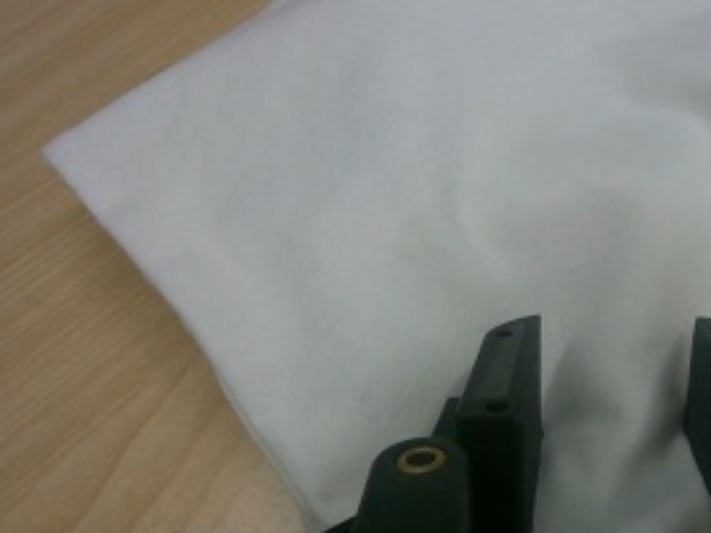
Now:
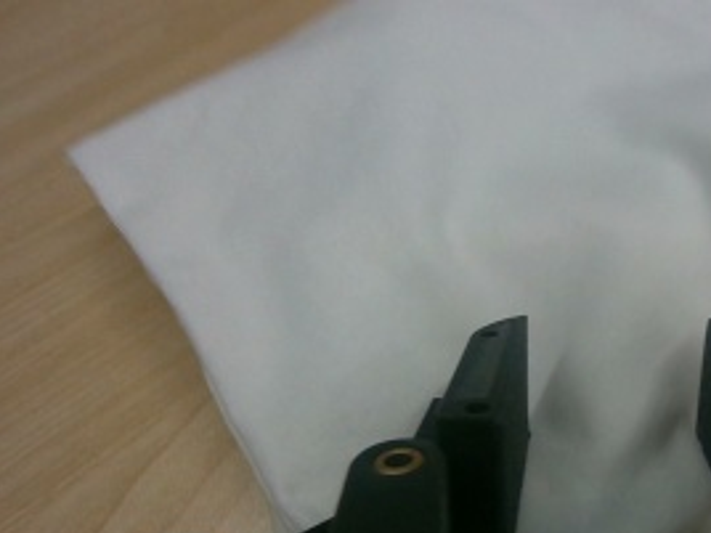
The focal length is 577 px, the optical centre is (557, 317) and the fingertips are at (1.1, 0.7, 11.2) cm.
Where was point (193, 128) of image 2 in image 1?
[174, 116]
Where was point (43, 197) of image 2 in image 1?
[5, 175]
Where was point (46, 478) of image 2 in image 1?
[40, 451]
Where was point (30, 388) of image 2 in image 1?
[14, 365]
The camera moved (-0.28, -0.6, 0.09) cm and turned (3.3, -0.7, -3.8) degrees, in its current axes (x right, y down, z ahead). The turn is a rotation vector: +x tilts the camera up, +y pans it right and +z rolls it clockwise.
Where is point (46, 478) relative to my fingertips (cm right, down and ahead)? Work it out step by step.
Match in image 1: (40, 451)
Lens distortion: small
Without the rotation = (40, 451) rotated by (-3.3, 0.7, 3.8) degrees = (37, 450)
Shift in y = 450 - 478 = -28 px
Pixels from centre = 450 - 317 = 133 px
Depth = (focal length · move down - pixels from centre · move ahead) / shift = (577 · (-0.6) - 133 · 0.09) / (-28) = (-346.2 - 11.97) / (-28) = -358.17 / (-28) = 12.8 cm
Right of the camera ≈ -11.5 cm
Down from the camera ≈ 3.6 cm
Offset = (right, down, depth) - fingertips = (-11.5, 3.6, 12.8) - (1.1, 0.7, 11.2) = (-12.6, 2.9, 1.6) cm
Would the fingertips close on that exact spot? no
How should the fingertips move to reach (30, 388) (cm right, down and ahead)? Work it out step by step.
Match in image 1: (14, 365)
Lens distortion: small
Without the rotation = (14, 365) rotated by (-3.3, 0.7, 3.8) degrees = (22, 362)
Shift in y = 362 - 388 = -26 px
Pixels from centre = 362 - 317 = 45 px
Depth = (focal length · move down - pixels from centre · move ahead) / shift = (577 · (-0.6) - 45 · 0.09) / (-26) = (-346.2 - 4.05) / (-26) = -350.25 / (-26) = 13.5 cm
Right of the camera ≈ -12.5 cm
Down from the camera ≈ 1.7 cm
Offset = (right, down, depth) - fingertips = (-12.5, 1.7, 13.5) - (1.1, 0.7, 11.2) = (-13.6, 1.0, 2.3) cm
Would the fingertips close on that exact spot? no
